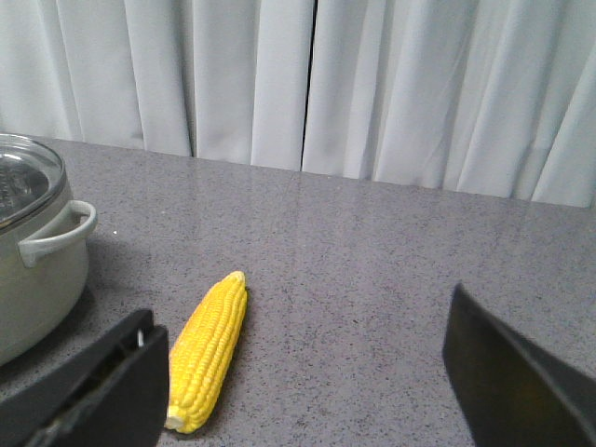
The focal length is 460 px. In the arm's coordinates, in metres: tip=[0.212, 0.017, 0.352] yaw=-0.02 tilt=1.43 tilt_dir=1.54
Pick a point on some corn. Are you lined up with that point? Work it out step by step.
Corn: at (203, 348)
Where the gripper would land if it went straight down: below the picture
Gap right in the picture: about -0.071 m
Gap up in the picture: about 0.191 m
Picture right, in the arm's axes = (cos(yaw), sin(yaw)) = (cos(-0.02), sin(-0.02)) = (1.000, -0.020)
Picture up, in the arm's axes = (-sin(yaw), cos(yaw)) = (0.020, 1.000)
Move = gap right * picture right + gap up * picture up = -0.071 * (1.000, -0.020) + 0.191 * (0.020, 1.000) = (-0.067, 0.192) m
New position = tip + move = (0.212, 0.017) + (-0.067, 0.192) = (0.145, 0.209) m
Distance to move = sqrt((-0.067)^2 + 0.192^2) = 0.203 m
Lined up (within 0.02 m)? 0.203 >= 0.02, so no
